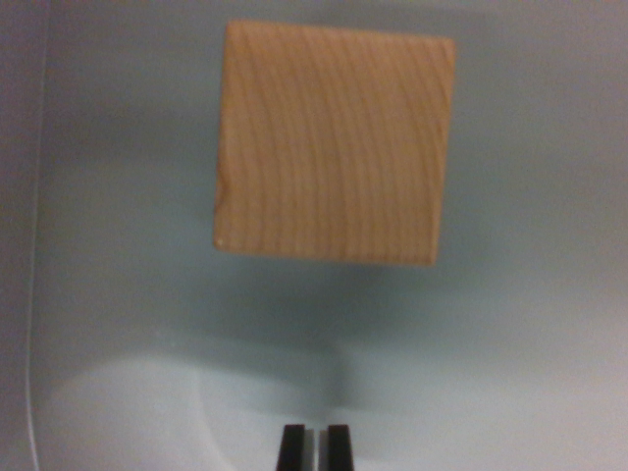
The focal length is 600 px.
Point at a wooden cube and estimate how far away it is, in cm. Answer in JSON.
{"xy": [334, 145], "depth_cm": 11.4}
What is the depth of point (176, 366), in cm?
16.1
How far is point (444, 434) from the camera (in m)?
0.167
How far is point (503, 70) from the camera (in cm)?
16.0
